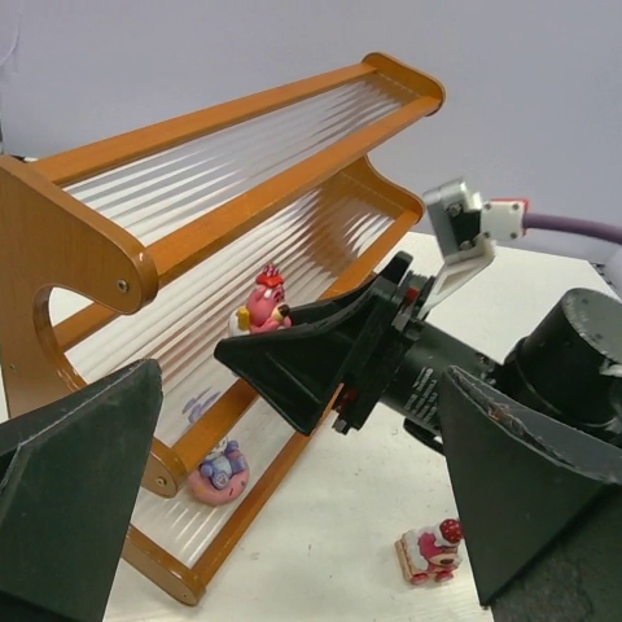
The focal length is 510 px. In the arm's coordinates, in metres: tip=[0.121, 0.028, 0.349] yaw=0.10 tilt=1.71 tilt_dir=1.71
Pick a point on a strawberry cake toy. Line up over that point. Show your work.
Strawberry cake toy: pixel (428, 551)
Going straight down, the gripper lands: below the picture
Error right in the picture: about 0.208 m
Error up in the picture: about 0.098 m
Picture right, in the arm's axes = (cos(yaw), sin(yaw)) = (cos(0.10), sin(0.10)) = (0.995, 0.100)
Picture up, in the arm's axes = (-sin(yaw), cos(yaw)) = (-0.100, 0.995)
Move = error right * picture right + error up * picture up = 0.208 * (0.995, 0.100) + 0.098 * (-0.100, 0.995) = (0.197, 0.118) m
New position = tip + move = (0.121, 0.028) + (0.197, 0.118) = (0.318, 0.146) m
Distance to move = sqrt(0.197^2 + 0.118^2) = 0.230 m
Lined up already (within 0.02 m)? 0.230 >= 0.02, so no
